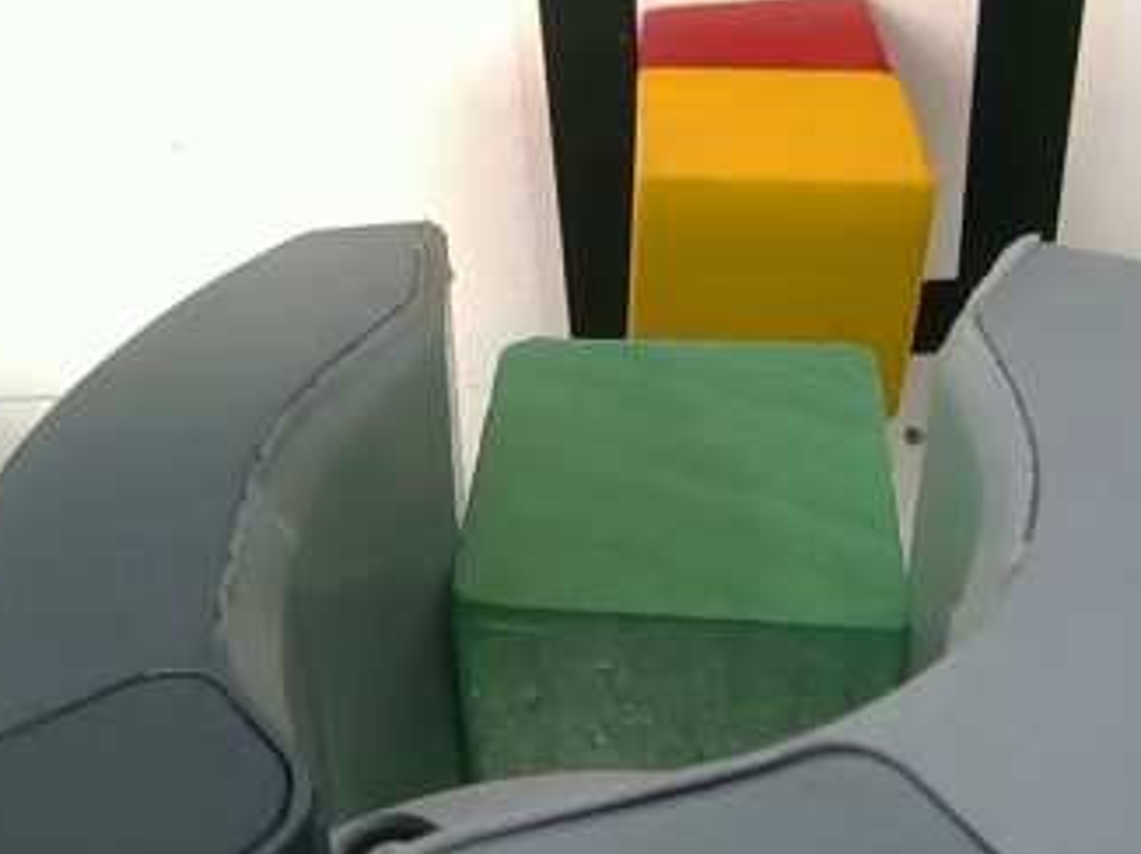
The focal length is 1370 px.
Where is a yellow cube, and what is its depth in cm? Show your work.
Position in the image: (782, 222)
Endpoints: (636, 232), (927, 243)
Size in the image = sqrt((927 - 636)^2 + (243 - 232)^2) = 291 px
Actual size ≈ 3.9 cm
Depth = focal length * actual size / size in the image = 1370 * 3.9 / 291 = 18.4 cm
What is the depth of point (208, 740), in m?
0.071
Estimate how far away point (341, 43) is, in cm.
26.5
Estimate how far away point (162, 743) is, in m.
0.071
